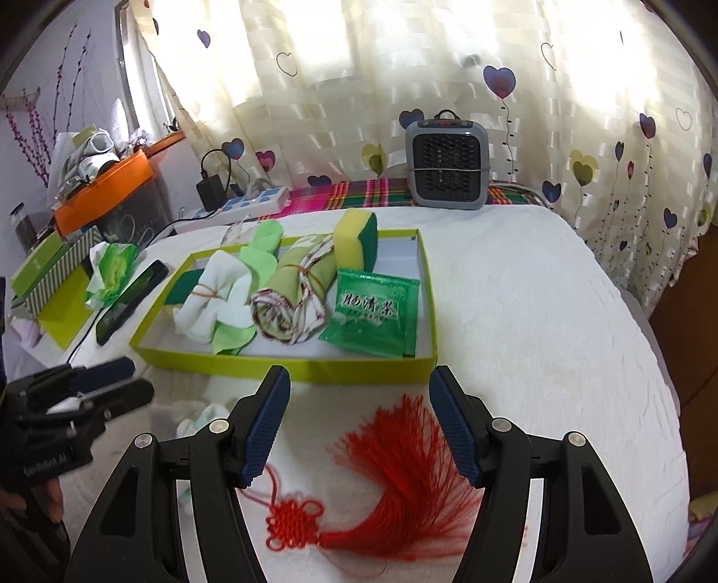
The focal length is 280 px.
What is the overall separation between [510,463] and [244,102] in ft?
2.018

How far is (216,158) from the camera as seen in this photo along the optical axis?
0.447 meters

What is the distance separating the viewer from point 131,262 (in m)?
0.373

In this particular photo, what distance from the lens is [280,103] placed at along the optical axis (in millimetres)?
379

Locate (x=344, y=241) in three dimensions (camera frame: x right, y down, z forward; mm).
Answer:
(-10, -49, 224)

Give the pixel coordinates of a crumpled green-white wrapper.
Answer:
[110, 271]

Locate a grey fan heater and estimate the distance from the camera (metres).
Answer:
[444,164], 0.330 metres

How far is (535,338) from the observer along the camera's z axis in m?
0.189

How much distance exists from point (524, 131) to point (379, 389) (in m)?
0.502

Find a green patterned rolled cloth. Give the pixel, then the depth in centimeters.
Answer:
(291, 296), 19.9 centimeters

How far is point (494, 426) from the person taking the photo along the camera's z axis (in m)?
0.071

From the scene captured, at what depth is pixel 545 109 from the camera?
11.56 inches

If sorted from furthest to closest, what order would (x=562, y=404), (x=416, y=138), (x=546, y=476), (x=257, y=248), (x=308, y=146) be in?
(x=308, y=146) → (x=416, y=138) → (x=257, y=248) → (x=562, y=404) → (x=546, y=476)

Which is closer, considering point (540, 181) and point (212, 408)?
point (212, 408)

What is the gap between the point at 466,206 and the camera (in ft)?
1.161

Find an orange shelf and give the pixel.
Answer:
[107, 189]

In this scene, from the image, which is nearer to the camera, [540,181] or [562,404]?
[562,404]

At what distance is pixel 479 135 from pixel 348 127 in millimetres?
246

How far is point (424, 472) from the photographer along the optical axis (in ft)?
0.444

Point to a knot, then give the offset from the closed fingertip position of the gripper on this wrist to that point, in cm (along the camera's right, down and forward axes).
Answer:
(386, 485), offset (1.6, 7.1, 0.5)

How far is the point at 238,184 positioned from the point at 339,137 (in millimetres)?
253

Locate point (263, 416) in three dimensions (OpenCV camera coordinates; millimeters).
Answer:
(-31, 39, 83)

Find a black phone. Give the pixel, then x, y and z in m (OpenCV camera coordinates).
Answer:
(130, 301), at (-0.323, 0.000, 0.296)
